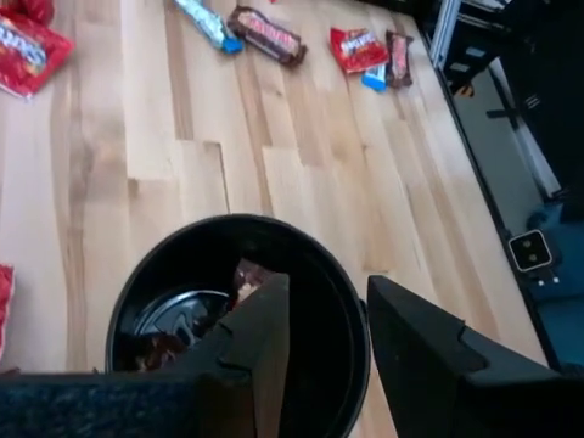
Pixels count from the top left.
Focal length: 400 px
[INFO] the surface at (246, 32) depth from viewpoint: 457 mm.
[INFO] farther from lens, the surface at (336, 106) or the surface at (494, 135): The surface at (494, 135).
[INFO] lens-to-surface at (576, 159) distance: 2112 mm.
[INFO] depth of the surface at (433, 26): 627 mm.
